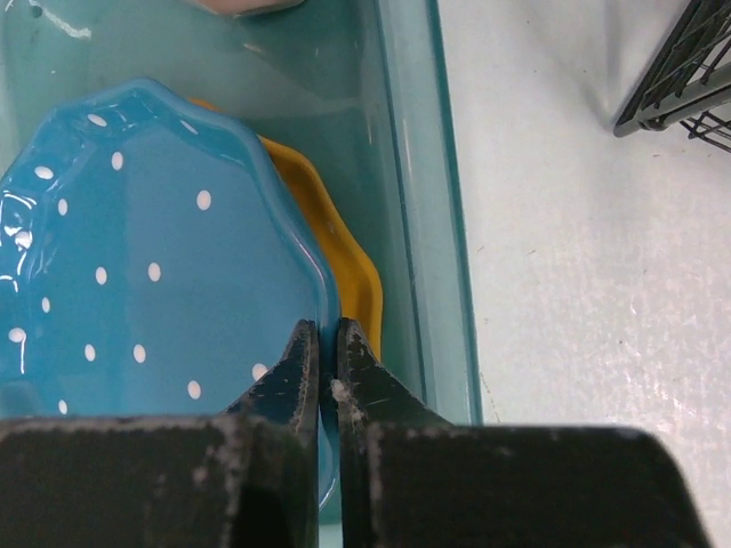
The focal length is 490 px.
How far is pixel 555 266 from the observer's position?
0.194 m

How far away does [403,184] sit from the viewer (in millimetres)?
119

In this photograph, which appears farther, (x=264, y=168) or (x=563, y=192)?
(x=563, y=192)

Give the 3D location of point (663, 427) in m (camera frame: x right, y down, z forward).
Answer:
(0.113, 0.059, 0.194)

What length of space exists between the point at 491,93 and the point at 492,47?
0.017 metres

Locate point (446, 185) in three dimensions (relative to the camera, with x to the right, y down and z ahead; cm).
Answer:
(1.9, -2.1, 11.7)

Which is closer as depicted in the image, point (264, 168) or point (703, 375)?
point (264, 168)

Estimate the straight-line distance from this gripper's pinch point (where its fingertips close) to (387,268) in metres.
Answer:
0.064

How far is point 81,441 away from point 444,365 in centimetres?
9.9

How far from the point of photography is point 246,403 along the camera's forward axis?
85 mm

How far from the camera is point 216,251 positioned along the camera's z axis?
168mm

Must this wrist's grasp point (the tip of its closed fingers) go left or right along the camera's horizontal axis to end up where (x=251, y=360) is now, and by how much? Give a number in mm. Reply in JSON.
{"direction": "left", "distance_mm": 29}

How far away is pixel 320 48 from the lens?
200mm

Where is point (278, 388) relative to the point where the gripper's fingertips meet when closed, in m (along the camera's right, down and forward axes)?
(-0.006, 0.004, -0.058)

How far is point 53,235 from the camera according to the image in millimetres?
209

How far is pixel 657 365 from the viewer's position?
0.191 metres

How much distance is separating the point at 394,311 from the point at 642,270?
94 millimetres

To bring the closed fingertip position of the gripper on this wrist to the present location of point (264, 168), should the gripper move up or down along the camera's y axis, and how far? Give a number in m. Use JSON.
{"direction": "up", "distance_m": 0.049}

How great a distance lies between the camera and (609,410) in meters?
0.197

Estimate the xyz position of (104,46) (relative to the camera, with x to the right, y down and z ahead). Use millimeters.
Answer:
(-123, -107, 221)

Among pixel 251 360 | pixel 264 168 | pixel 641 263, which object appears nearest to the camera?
pixel 264 168

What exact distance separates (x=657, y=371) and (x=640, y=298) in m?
0.029

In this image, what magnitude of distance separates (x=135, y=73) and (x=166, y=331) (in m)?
0.124

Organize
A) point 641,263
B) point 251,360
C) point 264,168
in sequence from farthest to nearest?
point 641,263
point 251,360
point 264,168

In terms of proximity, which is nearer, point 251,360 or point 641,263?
point 251,360

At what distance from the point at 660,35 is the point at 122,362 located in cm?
24.0

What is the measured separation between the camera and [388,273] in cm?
20.7
